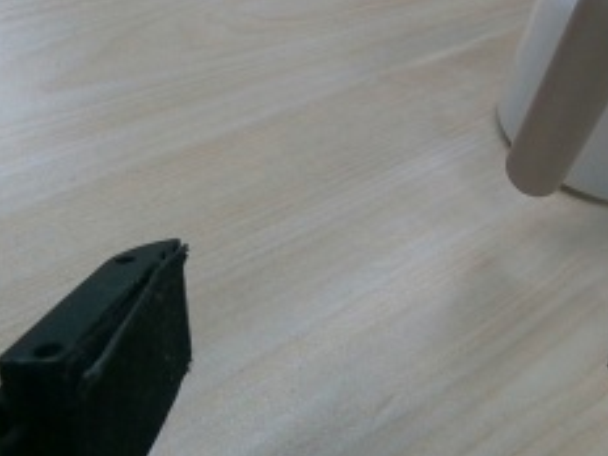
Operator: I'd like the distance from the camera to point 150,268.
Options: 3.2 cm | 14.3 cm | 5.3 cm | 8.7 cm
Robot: 8.7 cm
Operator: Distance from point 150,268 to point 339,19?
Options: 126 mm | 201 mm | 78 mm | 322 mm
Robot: 201 mm
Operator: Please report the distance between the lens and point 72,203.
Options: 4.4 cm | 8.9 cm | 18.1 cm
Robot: 18.1 cm
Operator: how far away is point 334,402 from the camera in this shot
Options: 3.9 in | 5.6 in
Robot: 5.6 in
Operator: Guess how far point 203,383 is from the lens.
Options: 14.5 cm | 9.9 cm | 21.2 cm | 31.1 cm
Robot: 14.5 cm
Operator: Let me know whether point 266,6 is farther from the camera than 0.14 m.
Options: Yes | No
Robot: Yes
